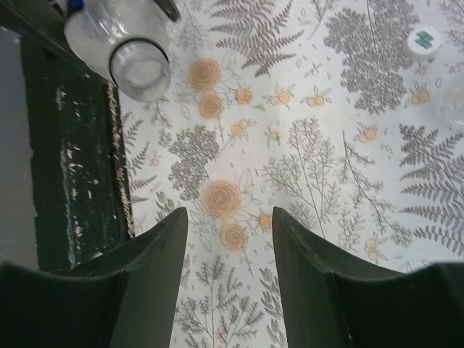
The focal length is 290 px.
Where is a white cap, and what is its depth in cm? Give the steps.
Pixel: (423, 43)
Endpoints: (409, 34), (436, 53)
Span in the image = sqrt((436 - 409)^2 + (53 - 34)^2) = 33 px
Actual span ≈ 3.0 cm
Distance = focal length * actual span / span in the image = 290 * 3.0 / 33 = 26.4 cm
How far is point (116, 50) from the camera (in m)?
0.137
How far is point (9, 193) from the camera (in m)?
0.382
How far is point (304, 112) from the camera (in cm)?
29.6
